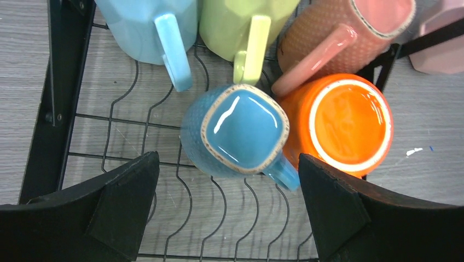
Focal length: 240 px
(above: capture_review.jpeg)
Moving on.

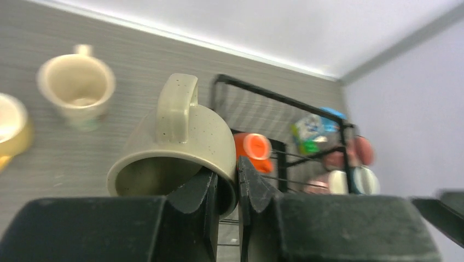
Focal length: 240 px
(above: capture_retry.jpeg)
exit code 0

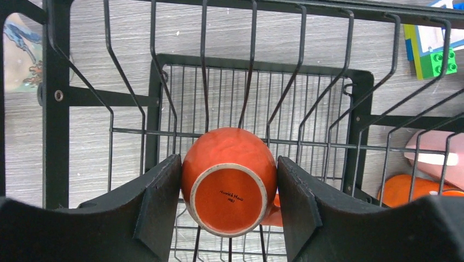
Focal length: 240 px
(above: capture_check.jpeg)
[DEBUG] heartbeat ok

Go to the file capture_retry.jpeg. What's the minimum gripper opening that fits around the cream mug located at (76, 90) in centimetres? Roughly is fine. 10
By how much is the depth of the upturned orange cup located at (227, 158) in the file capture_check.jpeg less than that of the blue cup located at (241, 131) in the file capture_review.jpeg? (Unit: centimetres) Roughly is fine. 2
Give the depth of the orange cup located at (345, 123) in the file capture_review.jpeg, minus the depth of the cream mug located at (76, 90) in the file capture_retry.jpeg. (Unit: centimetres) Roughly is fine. -26
